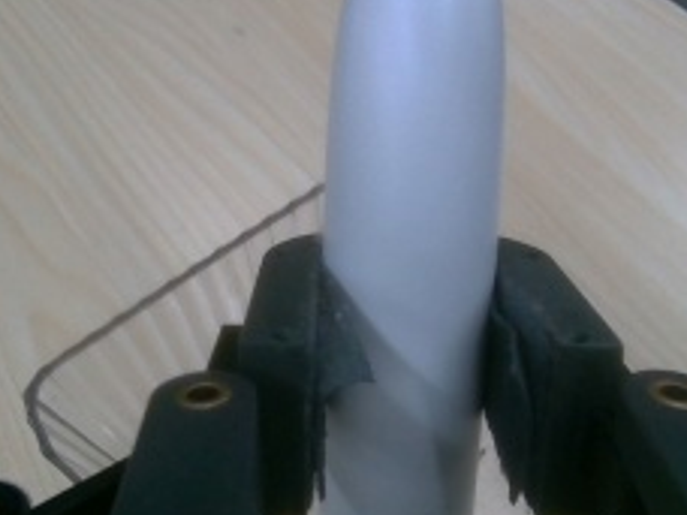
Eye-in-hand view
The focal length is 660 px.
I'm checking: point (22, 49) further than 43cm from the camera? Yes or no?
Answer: no
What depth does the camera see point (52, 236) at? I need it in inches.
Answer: around 10.6in
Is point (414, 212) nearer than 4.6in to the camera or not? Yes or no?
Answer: yes
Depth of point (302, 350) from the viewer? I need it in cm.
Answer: around 6.8cm
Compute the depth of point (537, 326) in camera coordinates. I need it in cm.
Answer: around 7.4cm
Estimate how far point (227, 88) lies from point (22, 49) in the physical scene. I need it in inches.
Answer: around 4.4in
